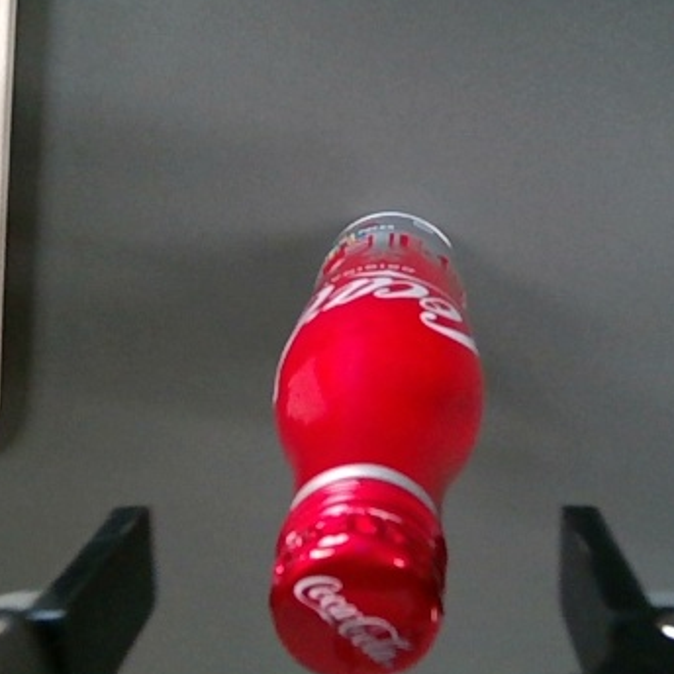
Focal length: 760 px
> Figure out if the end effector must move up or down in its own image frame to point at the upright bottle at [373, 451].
up
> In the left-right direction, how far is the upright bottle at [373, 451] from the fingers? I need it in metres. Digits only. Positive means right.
+0.006
